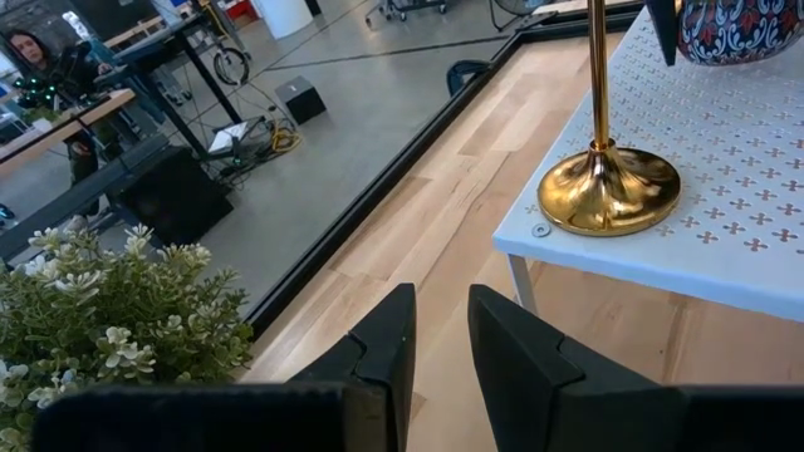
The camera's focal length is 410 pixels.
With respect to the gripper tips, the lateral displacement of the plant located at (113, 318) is 191 mm left.
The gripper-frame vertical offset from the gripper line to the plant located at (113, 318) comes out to 80 mm down.
